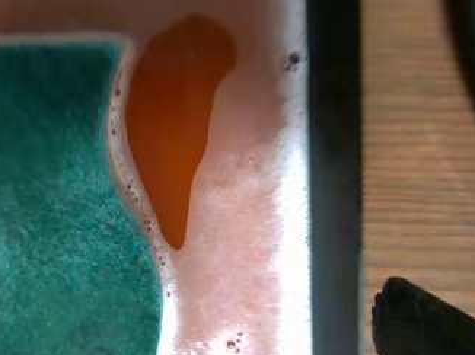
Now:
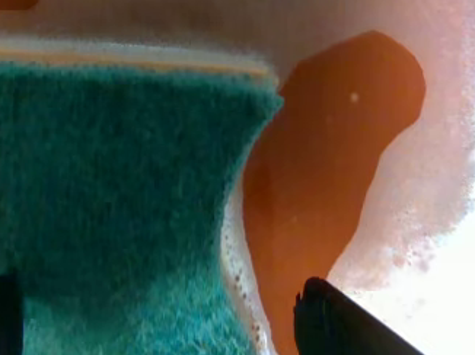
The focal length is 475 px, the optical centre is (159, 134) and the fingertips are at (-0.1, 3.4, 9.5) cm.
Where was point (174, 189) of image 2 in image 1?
[65, 113]
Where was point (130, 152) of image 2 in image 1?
[35, 91]
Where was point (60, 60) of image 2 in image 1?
out of view
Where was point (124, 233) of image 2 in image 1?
[37, 142]
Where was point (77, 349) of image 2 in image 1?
[14, 223]
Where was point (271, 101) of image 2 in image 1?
[117, 53]
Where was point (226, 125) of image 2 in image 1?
[91, 69]
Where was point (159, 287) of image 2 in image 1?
[65, 179]
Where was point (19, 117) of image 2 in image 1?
out of view
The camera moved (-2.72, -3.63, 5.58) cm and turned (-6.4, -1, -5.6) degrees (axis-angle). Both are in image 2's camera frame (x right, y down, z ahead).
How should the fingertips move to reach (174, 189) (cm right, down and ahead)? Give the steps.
Match in image 1: (65, 113)
Lens distortion: small
Corrected for the turn = (65, 113) rotated by (6.4, 1, 5.6) degrees = (78, 51)
Parallax in y = 51 − 189 = -138 px
Pixels from centre = 51 − 134 = -83 px
Depth = (focal length × move down − pixels from centre × move ahead) / parallax = (475 × (-3.63) − (-83) × 5.58) / (-138) = (-1724.25 − (-463.14)) / (-138) = -1261.11 / (-138) = 9.1 cm
Right of the camera = (x − centre x) × depth / focal length = (174 − 159) × 9.1 / 475 = 0.3 cm
Down from the camera = (y − centre y) × depth / focal length = (189 − 134) × 9.1 / 475 = 1.1 cm
From the fingertips = (right, down, depth) − fingertips = (0.3, 1.1, 9.1) − (-0.1, 3.4, 9.5) = (0.4, -2.3, -0.4) cm
Would the fingertips close on that exact spot? no
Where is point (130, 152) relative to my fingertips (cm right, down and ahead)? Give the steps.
Match in image 1: (35, 91)
Lens distortion: small
Corrected for the turn = (35, 91) rotated by (6.4, 1, 5.6) degrees = (49, 25)
Parallax in y = 25 − 152 = -127 px
Pixels from centre = 25 − 134 = -109 px
Depth = (focal length × move down − pixels from centre × move ahead) / parallax = (475 × (-3.63) − (-109) × 5.58) / (-127) = (-1724.25 − (-608.22)) / (-127) = -1116.03 / (-127) = 8.8 cm
Right of the camera = (x − centre x) × depth / focal length = (130 − 159) × 8.8 / 475 = -0.5 cm
Down from the camera = (y − centre y) × depth / focal length = (152 − 134) × 8.8 / 475 = 0.3 cm
From the fingertips = (right, down, depth) − fingertips = (-0.5, 0.3, 8.8) − (-0.1, 3.4, 9.5) = (-0.4, -3.1, -0.7) cm
Would the fingertips close on that exact spot? no
